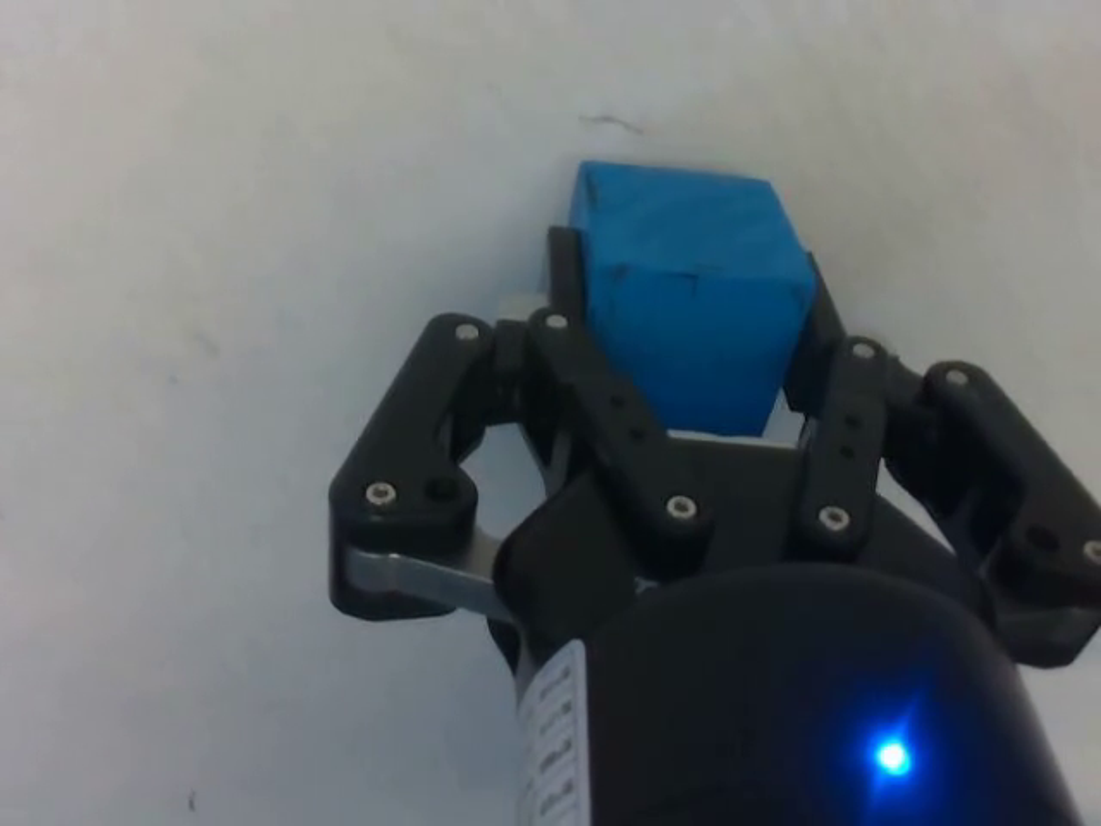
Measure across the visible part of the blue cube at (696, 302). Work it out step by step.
Real size ≈ 4.6 cm
Edge pixels: (584, 290), (807, 314)
Apparent size = √((807 - 584)² + (314 - 290)²) = 224 px
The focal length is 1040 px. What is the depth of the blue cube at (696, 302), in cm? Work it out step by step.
Distance from the camera = focal length × real size / apparent size = 1040 × 4.6 / 224 = 21.4 cm
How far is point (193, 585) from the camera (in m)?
0.362
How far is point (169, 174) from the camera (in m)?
0.269
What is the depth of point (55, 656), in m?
0.382
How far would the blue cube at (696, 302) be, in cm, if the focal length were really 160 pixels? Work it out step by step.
Distance from the camera = focal length × real size / apparent size = 160 × 4.6 / 224 = 3.3 cm
